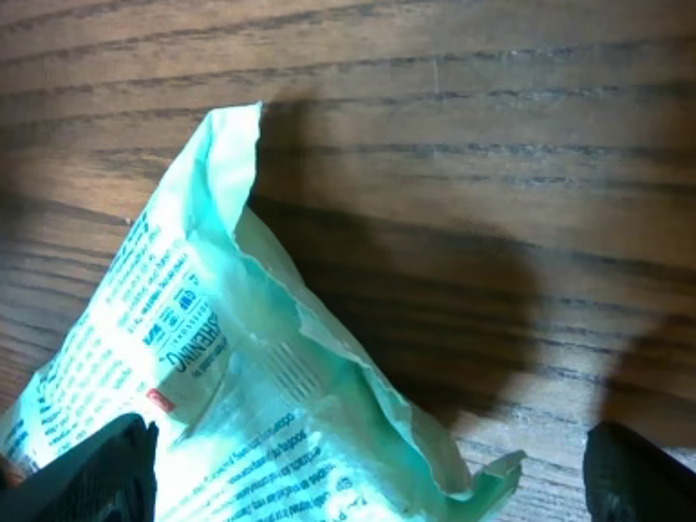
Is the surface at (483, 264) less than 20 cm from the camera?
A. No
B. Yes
B.
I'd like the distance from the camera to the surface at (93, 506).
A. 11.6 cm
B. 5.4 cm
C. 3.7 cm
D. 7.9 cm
D.
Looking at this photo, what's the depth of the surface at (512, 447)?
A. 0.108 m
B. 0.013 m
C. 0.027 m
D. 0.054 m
A.
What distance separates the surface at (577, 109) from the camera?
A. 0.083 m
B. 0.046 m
A.
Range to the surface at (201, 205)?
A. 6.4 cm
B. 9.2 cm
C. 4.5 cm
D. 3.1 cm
B.
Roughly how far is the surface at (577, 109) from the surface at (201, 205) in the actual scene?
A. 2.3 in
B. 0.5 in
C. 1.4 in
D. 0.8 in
A.
